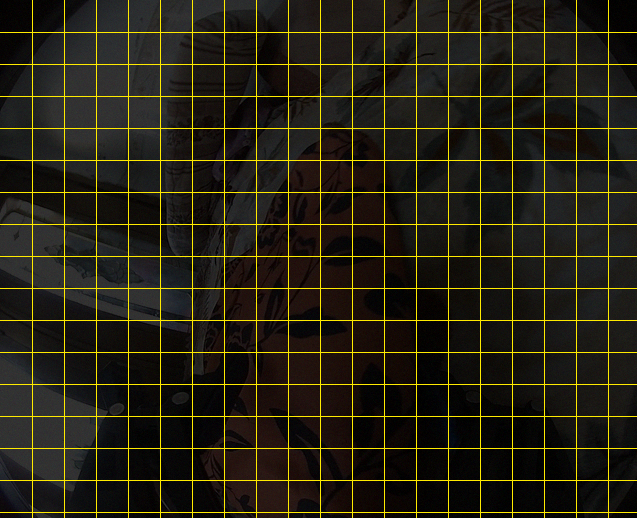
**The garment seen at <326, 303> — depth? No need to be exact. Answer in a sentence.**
The distance between the lens and the garment seen at <326, 303> is 4 in.

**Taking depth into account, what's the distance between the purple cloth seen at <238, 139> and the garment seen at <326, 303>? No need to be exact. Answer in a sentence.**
The Euclidean distance from the purple cloth seen at <238, 139> to the garment seen at <326, 303> measures 19 in.

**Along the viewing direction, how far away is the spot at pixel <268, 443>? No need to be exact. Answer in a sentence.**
The spot at pixel <268, 443> is at a depth of 4 in.

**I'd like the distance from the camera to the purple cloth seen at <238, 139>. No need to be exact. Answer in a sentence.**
The camera sees the purple cloth seen at <238, 139> at a depth of 17 in.

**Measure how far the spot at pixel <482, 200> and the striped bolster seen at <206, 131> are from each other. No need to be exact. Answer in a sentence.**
The segment joining the spot at pixel <482, 200> and the striped bolster seen at <206, 131> has a length of 19 in.

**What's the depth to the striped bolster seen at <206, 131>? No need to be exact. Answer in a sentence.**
The striped bolster seen at <206, 131> appears at a camera distance of 15 in.

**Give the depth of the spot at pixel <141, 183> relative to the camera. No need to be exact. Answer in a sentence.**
The spot at pixel <141, 183> appears at a camera distance of 36 in.

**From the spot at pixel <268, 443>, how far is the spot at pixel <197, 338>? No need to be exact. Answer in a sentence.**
The spot at pixel <268, 443> and the spot at pixel <197, 338> sit about 21 in from each other.

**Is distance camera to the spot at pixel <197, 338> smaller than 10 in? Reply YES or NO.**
NO

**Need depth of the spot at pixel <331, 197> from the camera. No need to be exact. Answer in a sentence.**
From the lens, the spot at pixel <331, 197> is about 6 in away.

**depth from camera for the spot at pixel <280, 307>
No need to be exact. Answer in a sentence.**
The distance between the lens and the spot at pixel <280, 307> is 5 in.

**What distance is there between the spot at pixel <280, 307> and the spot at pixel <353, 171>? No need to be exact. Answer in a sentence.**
The direct distance between the spot at pixel <280, 307> and the spot at pixel <353, 171> works out to 4 in.

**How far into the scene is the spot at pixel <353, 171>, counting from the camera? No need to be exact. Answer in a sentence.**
From the viewpoint of this photo, the spot at pixel <353, 171> is 6 in away.

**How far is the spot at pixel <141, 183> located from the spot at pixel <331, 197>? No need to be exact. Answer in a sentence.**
The direct distance between the spot at pixel <141, 183> and the spot at pixel <331, 197> works out to 49 in.

